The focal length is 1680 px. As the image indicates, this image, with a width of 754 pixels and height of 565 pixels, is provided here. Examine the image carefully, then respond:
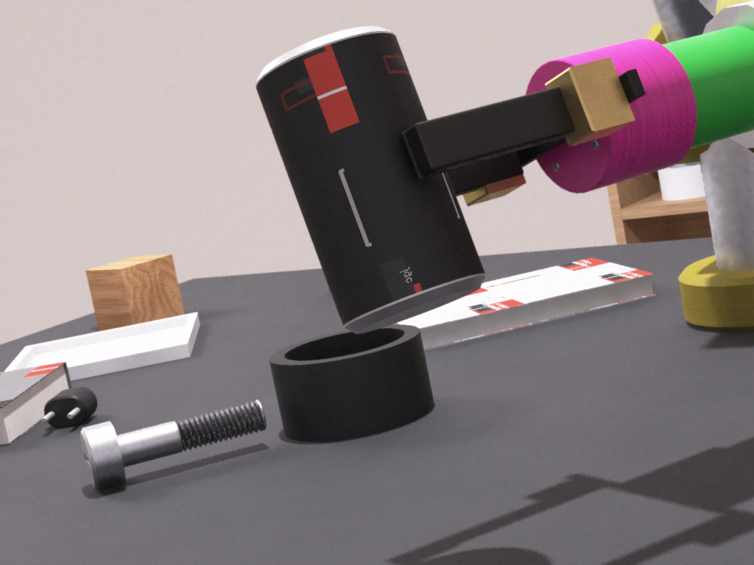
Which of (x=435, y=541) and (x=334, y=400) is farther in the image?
(x=334, y=400)

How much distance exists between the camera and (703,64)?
808 mm

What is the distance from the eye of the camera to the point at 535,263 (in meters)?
1.512

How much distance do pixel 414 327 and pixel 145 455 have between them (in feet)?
0.610

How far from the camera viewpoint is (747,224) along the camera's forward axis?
108.6cm

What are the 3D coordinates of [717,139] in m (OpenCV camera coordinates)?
(0.168, -0.071, 0.831)

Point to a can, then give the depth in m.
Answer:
(367,179), 0.707 m

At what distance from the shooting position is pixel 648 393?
3.178ft

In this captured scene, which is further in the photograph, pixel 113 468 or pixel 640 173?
pixel 113 468

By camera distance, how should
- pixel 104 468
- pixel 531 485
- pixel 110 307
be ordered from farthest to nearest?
pixel 110 307
pixel 104 468
pixel 531 485

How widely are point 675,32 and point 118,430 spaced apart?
45.7 centimetres

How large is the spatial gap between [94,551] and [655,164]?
34.7 cm

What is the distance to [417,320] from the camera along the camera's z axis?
1.249 m

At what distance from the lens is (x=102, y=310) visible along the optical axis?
1605 mm

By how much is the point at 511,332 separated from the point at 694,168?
56.66 inches

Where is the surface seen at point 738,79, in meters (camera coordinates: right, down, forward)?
(0.175, -0.098, 0.815)

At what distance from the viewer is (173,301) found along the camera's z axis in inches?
63.19

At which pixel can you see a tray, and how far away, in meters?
(116, 348), 1.478 meters

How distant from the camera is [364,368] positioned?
99.6cm
